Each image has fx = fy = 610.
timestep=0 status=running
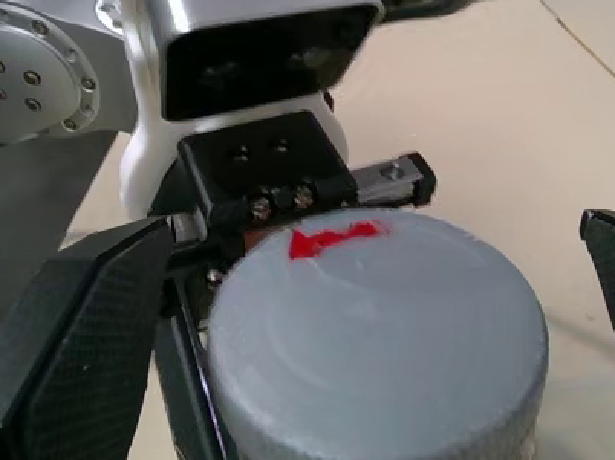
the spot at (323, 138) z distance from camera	13.9 cm.
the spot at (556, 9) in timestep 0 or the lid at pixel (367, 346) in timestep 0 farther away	The spot at (556, 9) in timestep 0.
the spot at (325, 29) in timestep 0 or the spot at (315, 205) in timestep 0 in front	The spot at (325, 29) in timestep 0.
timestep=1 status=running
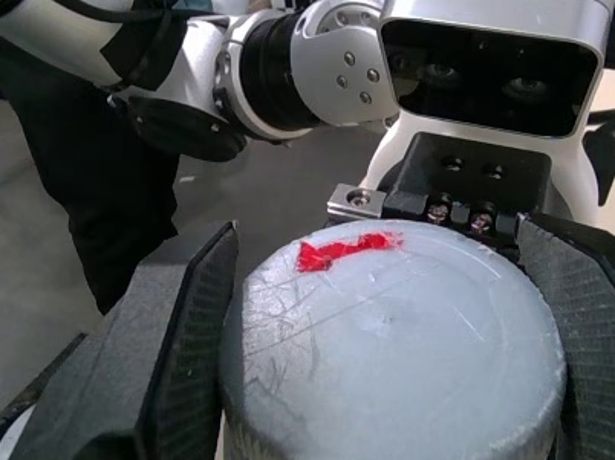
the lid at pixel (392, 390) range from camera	7.4 cm.
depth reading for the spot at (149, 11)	29.1 cm.
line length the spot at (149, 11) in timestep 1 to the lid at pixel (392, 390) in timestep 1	26.6 cm.
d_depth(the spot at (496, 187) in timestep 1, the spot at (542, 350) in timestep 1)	5.9 cm.
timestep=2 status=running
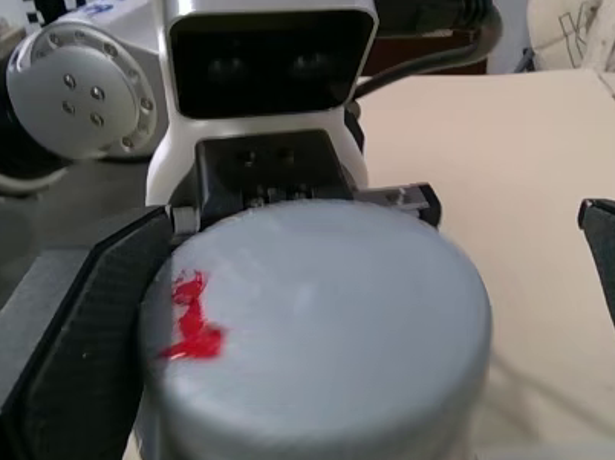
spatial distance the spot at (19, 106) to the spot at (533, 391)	26.2 cm.
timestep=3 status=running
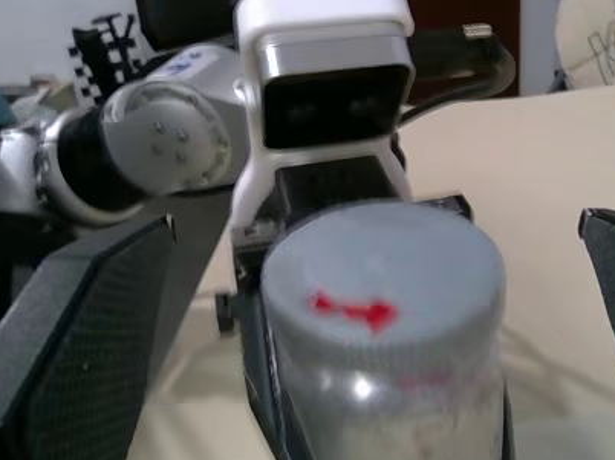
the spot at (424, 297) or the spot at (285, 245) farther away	The spot at (285, 245).
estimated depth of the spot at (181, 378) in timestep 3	37.0 cm.
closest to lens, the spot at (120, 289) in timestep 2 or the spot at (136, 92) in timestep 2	The spot at (120, 289) in timestep 2.
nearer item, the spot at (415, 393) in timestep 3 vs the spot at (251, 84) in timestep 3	The spot at (415, 393) in timestep 3.
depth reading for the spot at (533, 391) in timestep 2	29.4 cm.
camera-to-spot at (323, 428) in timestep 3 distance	10.5 cm.
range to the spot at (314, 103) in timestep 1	28.3 cm.
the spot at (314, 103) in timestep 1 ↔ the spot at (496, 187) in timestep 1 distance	16.0 cm.
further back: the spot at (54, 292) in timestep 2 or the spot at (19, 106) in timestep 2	The spot at (19, 106) in timestep 2.
